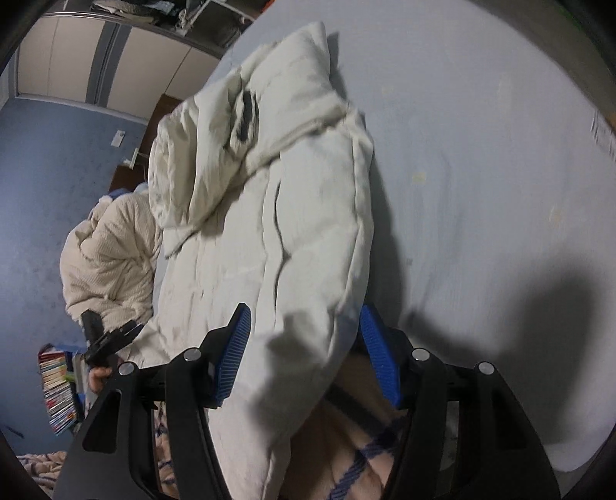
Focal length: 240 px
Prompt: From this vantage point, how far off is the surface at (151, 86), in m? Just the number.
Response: 1.192

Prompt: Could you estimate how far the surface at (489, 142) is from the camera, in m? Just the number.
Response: 0.117

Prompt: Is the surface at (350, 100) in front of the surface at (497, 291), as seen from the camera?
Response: no

